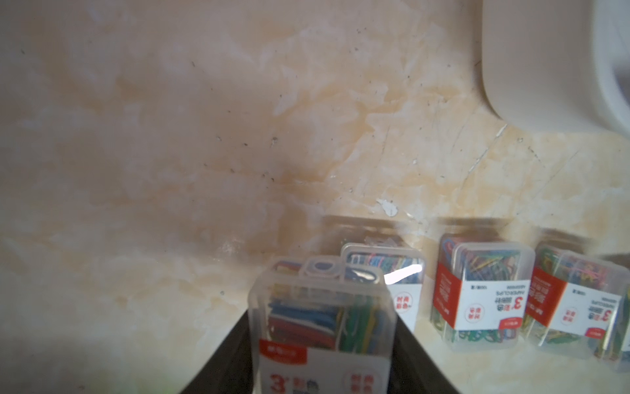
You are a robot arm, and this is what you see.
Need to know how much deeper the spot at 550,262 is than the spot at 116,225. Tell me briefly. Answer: by 30 millimetres
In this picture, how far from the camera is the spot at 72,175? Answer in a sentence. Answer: The spot at 72,175 sits about 123 millimetres away.
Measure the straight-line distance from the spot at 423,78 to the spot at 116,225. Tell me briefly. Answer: Best guess: 203 millimetres.
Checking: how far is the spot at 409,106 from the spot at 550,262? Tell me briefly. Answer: About 149 millimetres apart.
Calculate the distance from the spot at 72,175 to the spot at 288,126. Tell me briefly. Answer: Estimated: 123 millimetres.
